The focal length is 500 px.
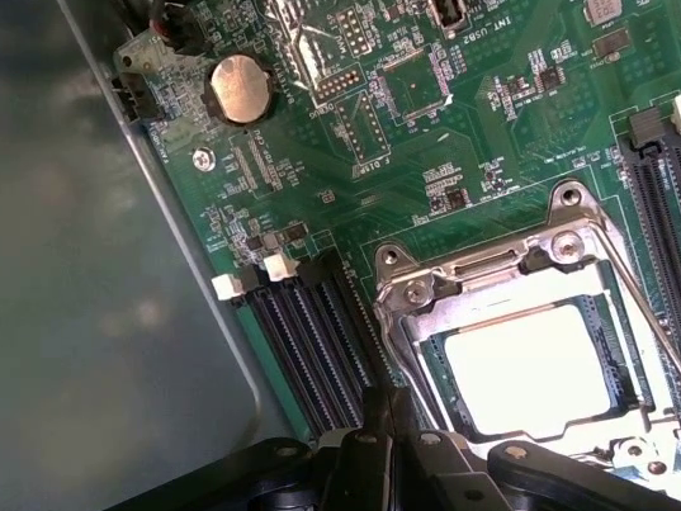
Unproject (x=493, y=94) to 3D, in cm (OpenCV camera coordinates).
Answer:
(4.2, -4.5, 13.8)

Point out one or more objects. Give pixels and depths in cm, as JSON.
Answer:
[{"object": "green motherboard", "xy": [447, 143], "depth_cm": 14.5}, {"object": "cpu cover", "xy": [497, 269], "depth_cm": 14.6}, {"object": "coin battery", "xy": [242, 90], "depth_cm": 15.2}, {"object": "thin metal locking lever", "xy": [657, 327], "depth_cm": 12.3}]

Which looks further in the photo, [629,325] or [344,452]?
[629,325]

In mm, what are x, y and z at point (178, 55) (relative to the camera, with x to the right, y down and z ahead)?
(-51, -64, 159)

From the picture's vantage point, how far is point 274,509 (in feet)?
0.319

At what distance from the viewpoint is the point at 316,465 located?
0.343ft

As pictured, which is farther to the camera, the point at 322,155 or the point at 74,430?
the point at 322,155

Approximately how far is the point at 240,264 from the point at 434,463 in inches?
4.05

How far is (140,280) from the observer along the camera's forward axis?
151mm

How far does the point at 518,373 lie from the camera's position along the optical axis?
0.501 ft

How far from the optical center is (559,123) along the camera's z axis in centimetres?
13.5

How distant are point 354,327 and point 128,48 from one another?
0.118m

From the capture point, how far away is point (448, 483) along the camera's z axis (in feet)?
0.285

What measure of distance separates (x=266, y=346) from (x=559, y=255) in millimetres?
104

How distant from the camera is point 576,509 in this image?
0.086 m

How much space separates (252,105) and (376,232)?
0.178 feet

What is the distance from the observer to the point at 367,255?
16.3 centimetres

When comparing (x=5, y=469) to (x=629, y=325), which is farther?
(x=629, y=325)
